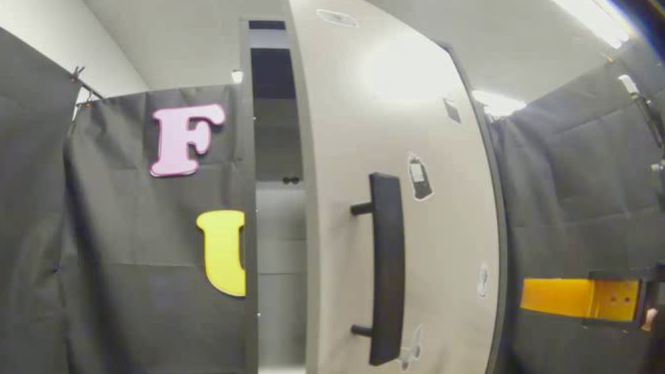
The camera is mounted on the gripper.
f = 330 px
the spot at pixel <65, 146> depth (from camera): 34.5 in
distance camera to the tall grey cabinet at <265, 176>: 27.4 in
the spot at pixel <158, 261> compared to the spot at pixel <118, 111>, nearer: The spot at pixel <158, 261>
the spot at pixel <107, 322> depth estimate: 28.1 in
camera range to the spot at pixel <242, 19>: 18.9 in
